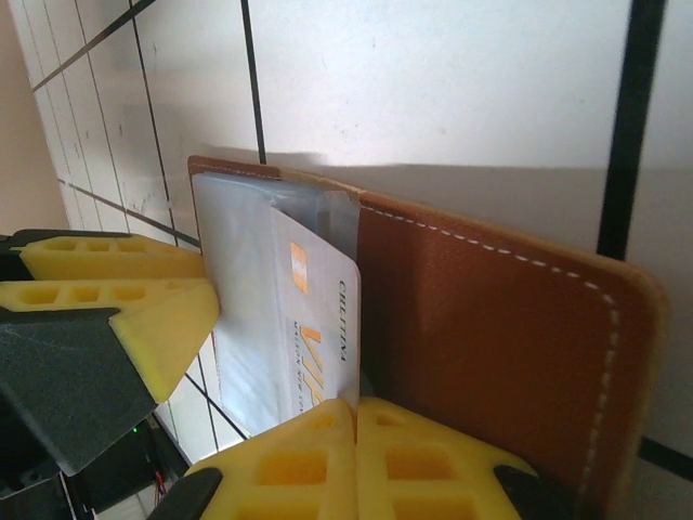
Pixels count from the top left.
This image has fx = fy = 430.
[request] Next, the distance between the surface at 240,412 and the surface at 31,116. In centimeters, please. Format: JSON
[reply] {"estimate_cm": 54}
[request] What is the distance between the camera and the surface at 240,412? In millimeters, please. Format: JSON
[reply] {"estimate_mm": 165}
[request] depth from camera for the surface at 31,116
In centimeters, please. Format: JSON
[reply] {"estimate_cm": 51}
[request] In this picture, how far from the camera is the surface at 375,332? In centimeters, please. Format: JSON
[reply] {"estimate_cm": 10}
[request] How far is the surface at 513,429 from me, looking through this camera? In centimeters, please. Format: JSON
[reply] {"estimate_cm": 7}
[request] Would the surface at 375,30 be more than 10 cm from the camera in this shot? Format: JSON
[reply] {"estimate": false}
